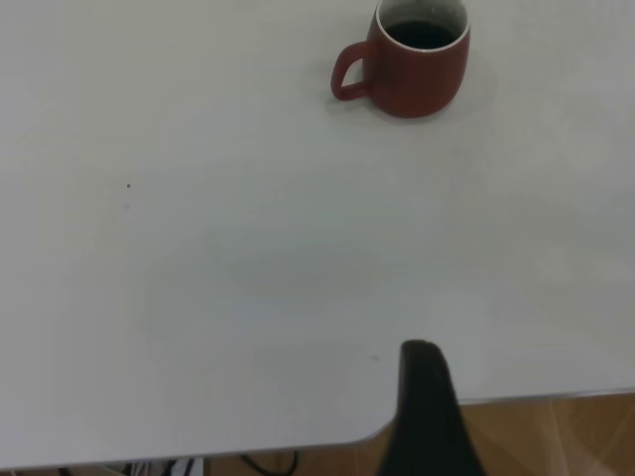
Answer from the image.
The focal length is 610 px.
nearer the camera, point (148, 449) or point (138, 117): point (148, 449)
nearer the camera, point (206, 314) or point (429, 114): point (206, 314)
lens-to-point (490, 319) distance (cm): 50
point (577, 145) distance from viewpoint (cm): 57
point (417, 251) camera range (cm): 53
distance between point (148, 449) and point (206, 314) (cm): 11
